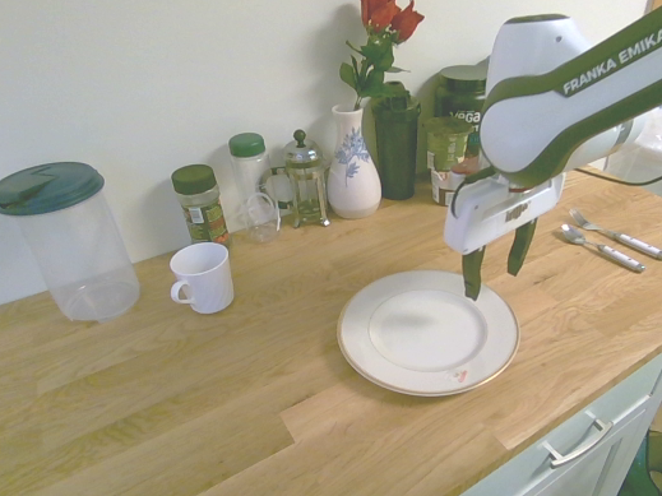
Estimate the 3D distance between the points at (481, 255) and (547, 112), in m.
0.26
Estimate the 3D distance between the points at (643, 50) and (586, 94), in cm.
5.0
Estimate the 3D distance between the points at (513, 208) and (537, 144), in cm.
20.9
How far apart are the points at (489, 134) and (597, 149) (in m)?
0.11
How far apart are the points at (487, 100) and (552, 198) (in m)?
0.27
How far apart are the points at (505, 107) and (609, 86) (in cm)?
9.1
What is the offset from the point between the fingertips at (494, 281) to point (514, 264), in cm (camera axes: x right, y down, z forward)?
3.3, -2.4, 1.3
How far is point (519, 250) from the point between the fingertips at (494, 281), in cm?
5.7
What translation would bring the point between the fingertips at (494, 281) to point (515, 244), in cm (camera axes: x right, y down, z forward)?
3.0, -5.3, -0.4
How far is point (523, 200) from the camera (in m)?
0.64
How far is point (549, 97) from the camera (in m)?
0.41
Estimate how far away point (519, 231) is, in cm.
70.8
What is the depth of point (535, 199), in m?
0.66
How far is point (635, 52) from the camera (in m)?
0.35
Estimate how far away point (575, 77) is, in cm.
38.8
